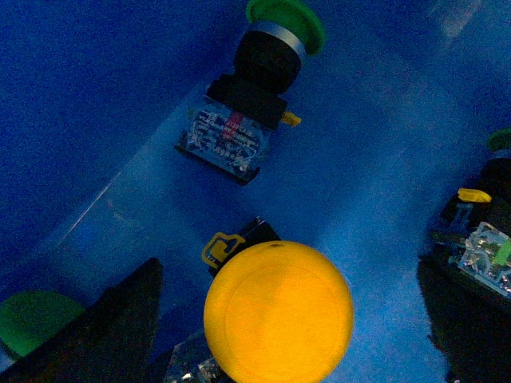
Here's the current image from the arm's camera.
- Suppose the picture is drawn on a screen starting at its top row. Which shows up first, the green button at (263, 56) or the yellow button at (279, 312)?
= the green button
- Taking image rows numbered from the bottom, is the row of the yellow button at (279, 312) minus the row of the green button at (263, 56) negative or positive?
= negative
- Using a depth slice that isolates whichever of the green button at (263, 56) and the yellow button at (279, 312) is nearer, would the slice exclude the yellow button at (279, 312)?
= no
